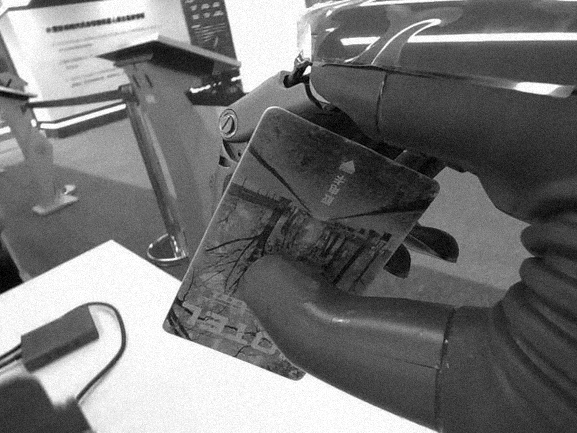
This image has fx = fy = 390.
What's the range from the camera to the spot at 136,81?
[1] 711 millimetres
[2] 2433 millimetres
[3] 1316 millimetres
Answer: 3
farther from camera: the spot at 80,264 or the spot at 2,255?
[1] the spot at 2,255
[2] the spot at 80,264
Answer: 1
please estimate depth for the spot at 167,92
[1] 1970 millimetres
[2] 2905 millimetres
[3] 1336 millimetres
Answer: 3
